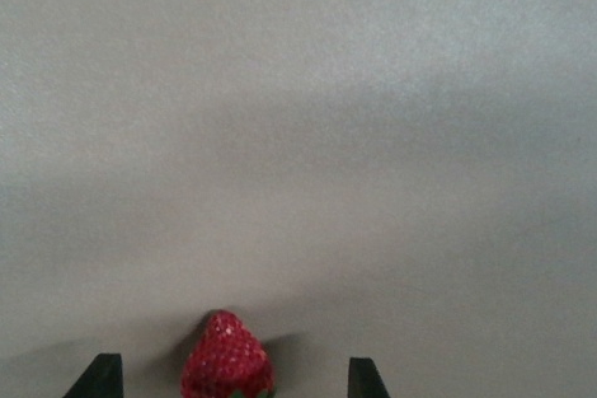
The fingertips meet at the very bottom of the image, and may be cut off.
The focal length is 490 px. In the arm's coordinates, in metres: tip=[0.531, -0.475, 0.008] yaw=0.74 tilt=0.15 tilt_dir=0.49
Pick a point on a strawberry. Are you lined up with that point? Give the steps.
Strawberry: pixel (225, 371)
Going straight down, the gripper lands at: (234, 393)
Offset right in the picture ≈ -0.003 m
Offset up in the picture ≈ 0.013 m
Picture right, in the arm's axes = (cos(yaw), sin(yaw)) = (cos(0.74), sin(0.74)) = (0.738, 0.674)
Picture up, in the arm's axes = (-sin(yaw), cos(yaw)) = (-0.674, 0.738)
Move = offset right × picture right + offset up × picture up = -0.003 × (0.738, 0.674) + 0.013 × (-0.674, 0.738) = (-0.011, 0.008) m
Target = tip + move = (0.531, -0.475) + (-0.011, 0.008) = (0.520, -0.467) m
Length of the move = √((-0.011)² + 0.008²) = 0.014 m
Lined up (within 0.02 m)? 0.014 < 0.02, so yes
